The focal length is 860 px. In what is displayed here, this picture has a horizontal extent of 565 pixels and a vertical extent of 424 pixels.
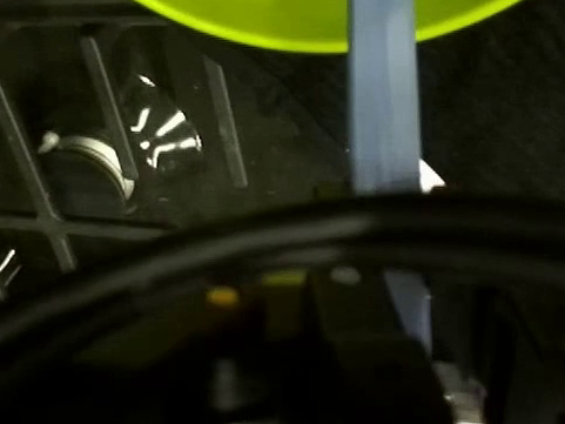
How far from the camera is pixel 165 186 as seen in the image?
1.661 feet

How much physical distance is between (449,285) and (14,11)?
0.958 feet

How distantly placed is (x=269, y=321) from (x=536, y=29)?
22.1 centimetres

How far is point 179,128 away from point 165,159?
24mm

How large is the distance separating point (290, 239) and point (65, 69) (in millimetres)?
366

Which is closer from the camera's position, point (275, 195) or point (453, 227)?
point (453, 227)

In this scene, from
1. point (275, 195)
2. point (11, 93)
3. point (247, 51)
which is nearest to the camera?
point (247, 51)

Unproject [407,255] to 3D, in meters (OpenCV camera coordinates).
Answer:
(0.017, 0.006, 0.123)

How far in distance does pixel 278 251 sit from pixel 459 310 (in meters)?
0.037

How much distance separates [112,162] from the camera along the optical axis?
0.481 m

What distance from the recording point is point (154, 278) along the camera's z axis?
119mm

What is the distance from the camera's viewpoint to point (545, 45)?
0.308 m

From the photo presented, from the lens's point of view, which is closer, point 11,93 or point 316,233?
point 316,233

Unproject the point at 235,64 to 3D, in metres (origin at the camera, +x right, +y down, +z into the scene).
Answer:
(-0.019, -0.061, 0.351)

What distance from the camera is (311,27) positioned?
0.775ft

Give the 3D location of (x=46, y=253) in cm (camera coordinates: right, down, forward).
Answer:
(-15.2, 2.6, 55.1)

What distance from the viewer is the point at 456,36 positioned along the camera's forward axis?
0.316 metres

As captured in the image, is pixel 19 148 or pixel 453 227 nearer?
pixel 453 227

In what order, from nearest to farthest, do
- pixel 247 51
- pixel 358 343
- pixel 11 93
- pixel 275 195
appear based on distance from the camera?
pixel 358 343
pixel 247 51
pixel 11 93
pixel 275 195

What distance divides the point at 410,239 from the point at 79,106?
0.379 metres

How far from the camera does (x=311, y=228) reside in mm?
124

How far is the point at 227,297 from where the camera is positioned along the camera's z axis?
0.120 meters

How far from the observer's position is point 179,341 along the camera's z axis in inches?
4.35
